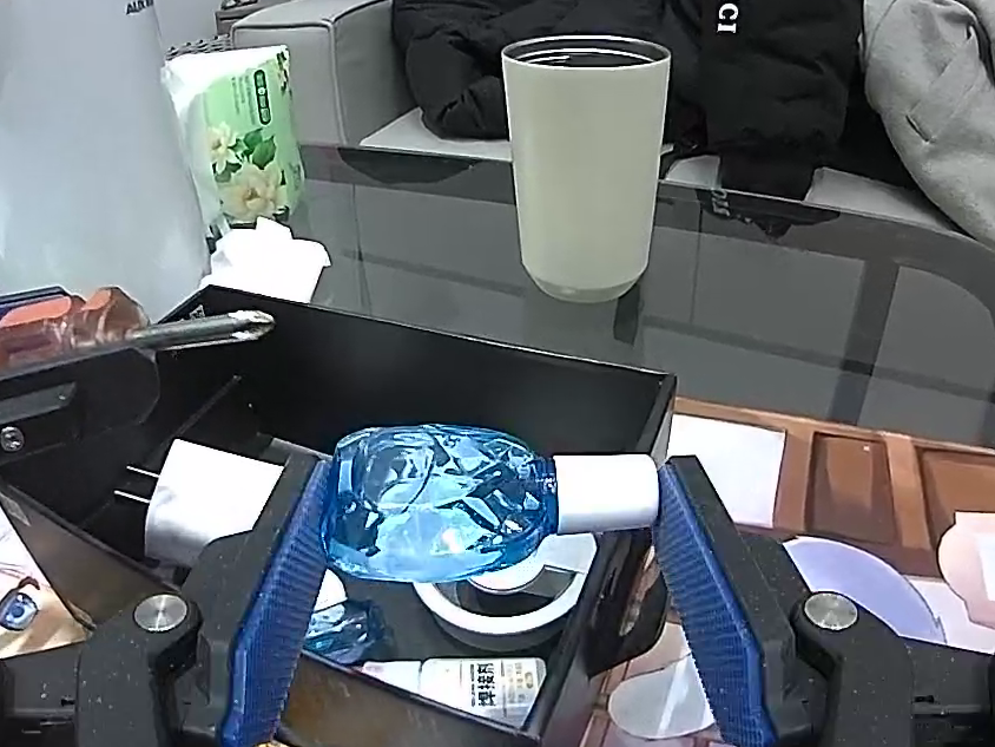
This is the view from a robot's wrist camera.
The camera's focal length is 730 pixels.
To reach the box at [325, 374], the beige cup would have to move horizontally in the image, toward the left.
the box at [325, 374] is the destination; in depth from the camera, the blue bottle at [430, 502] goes farther
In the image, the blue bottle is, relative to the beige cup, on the left.
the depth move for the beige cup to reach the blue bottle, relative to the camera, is closer
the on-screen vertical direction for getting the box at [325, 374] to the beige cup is up
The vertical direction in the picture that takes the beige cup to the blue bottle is down.
